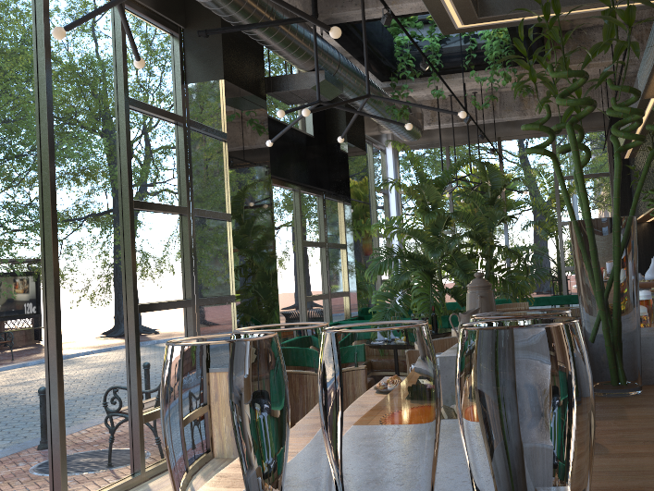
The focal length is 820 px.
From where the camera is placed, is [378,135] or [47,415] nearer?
[47,415]

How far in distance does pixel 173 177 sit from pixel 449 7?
16.3 ft

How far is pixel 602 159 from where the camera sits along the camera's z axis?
46.7 ft

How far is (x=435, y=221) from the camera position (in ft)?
35.5

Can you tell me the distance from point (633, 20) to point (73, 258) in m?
4.54

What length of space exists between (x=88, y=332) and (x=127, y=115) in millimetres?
1726

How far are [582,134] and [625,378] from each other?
767mm

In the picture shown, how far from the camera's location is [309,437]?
756mm

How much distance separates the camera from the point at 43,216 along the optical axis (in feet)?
18.3

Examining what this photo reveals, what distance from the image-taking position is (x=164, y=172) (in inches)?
283

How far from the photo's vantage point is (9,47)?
211 inches

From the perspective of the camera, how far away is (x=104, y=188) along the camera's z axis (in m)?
6.29

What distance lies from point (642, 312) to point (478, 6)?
67.8 inches

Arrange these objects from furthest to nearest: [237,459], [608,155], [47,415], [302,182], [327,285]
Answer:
[608,155]
[327,285]
[302,182]
[47,415]
[237,459]

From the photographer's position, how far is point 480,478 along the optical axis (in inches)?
23.7

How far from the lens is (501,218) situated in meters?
10.9

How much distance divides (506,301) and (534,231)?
137 cm

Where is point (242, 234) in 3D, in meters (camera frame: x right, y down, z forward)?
(-0.76, -0.10, 7.58)

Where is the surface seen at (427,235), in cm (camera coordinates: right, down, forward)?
(139, -14, 1127)

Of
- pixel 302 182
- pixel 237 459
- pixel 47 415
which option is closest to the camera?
pixel 237 459

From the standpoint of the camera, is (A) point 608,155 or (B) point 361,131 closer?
(B) point 361,131

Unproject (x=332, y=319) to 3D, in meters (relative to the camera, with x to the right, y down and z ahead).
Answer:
(0.08, 1.00, 11.24)

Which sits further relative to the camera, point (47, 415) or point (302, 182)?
point (302, 182)
